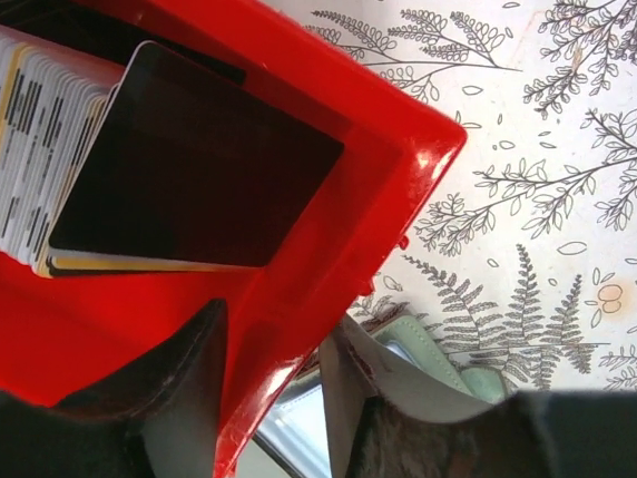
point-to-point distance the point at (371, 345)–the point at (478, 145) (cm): 10.2
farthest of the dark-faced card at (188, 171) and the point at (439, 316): point at (439, 316)
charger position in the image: charger not visible
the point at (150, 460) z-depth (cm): 6.1
